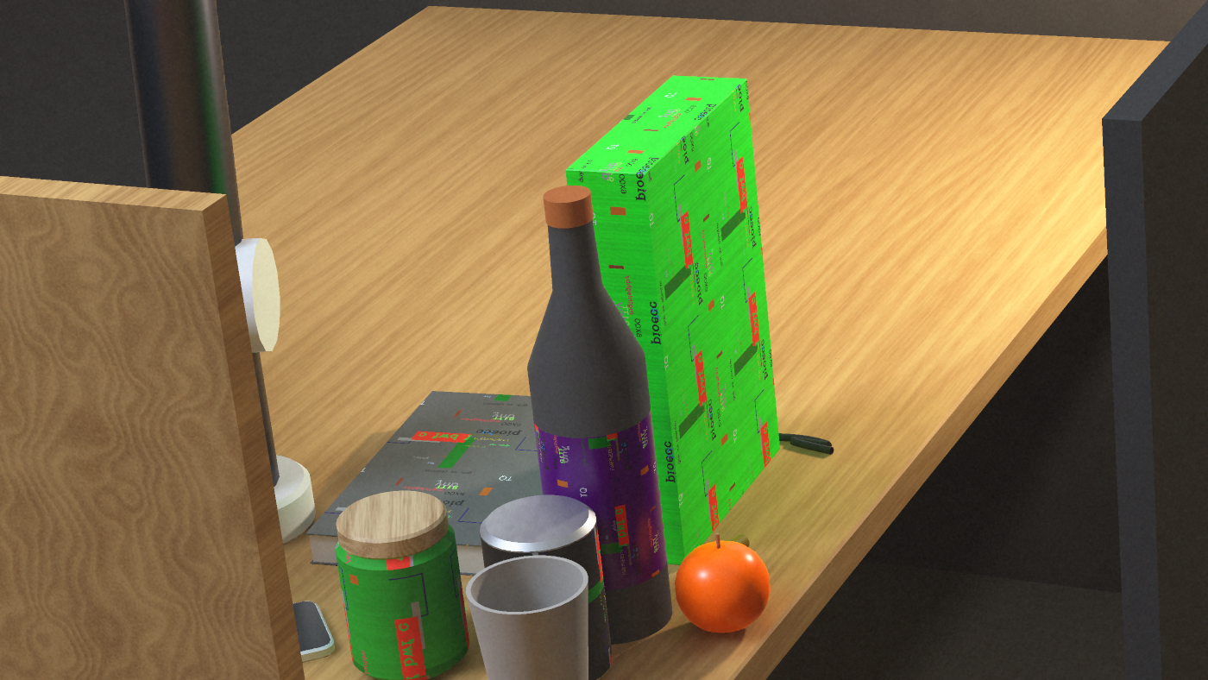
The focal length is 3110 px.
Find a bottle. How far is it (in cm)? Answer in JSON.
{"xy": [599, 421], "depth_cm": 196.6}
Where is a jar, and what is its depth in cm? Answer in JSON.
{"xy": [401, 586], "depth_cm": 197.7}
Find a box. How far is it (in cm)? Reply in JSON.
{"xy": [690, 291], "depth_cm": 209.1}
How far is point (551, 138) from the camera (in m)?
2.940
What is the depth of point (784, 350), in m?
2.433
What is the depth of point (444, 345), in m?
2.512
